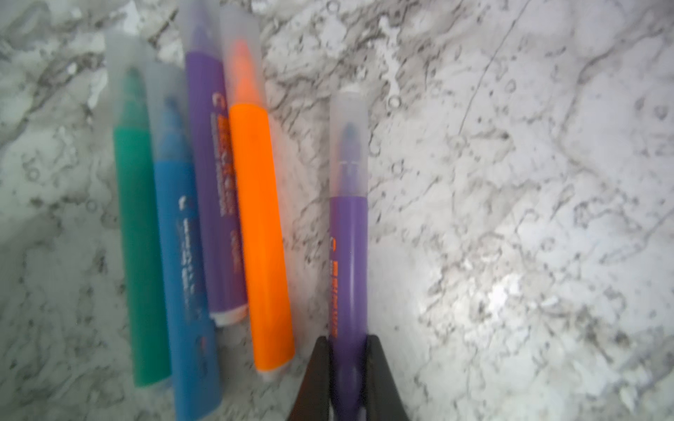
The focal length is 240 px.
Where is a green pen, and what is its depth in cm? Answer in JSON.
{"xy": [127, 50], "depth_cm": 10.4}
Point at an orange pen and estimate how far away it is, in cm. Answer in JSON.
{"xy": [242, 51], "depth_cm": 9.5}
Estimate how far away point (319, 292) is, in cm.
10.0
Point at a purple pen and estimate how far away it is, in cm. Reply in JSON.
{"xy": [211, 196], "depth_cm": 9.1}
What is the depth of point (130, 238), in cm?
9.1
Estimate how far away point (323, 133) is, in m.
0.101
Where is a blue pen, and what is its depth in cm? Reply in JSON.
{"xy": [195, 370], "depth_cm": 8.9}
